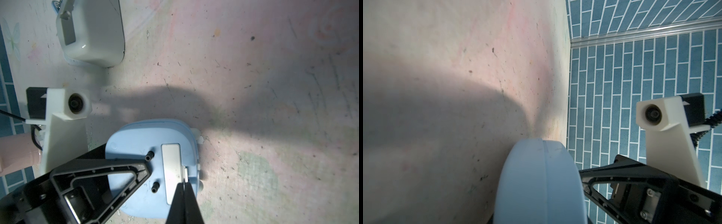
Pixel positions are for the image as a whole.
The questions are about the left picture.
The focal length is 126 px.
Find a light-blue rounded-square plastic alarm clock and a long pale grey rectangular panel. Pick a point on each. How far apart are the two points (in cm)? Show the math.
Light-blue rounded-square plastic alarm clock: pixel (134, 147), depth ≈ 12.1 cm
Long pale grey rectangular panel: pixel (171, 165), depth ≈ 11.7 cm
Difference in the image plane ≈ 3.9 cm
Depth difference = 12.1 − 11.7 = 0.4 cm
Straight-line distance = √(difference in the image plane² + depth difference²) = √(3.9² + 0.4²) = 3.9 cm
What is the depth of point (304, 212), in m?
0.116
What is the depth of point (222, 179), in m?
0.143
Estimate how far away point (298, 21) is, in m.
0.099
